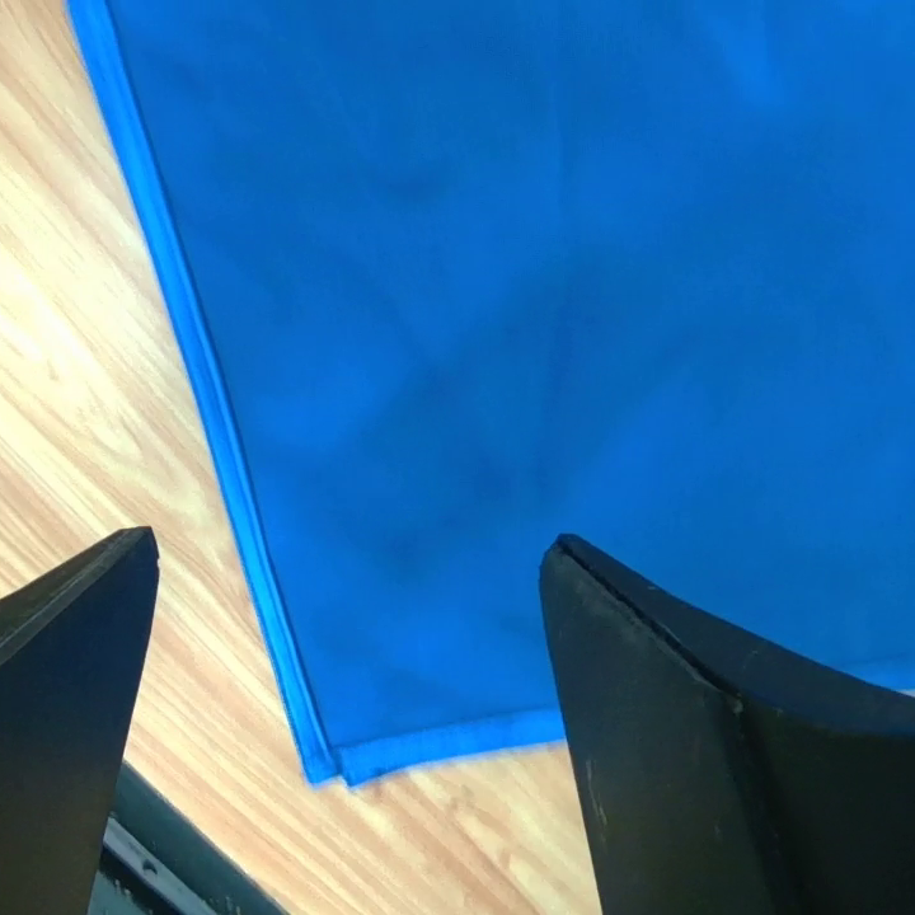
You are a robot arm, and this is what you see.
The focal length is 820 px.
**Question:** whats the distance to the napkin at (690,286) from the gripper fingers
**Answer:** Approx. 117mm

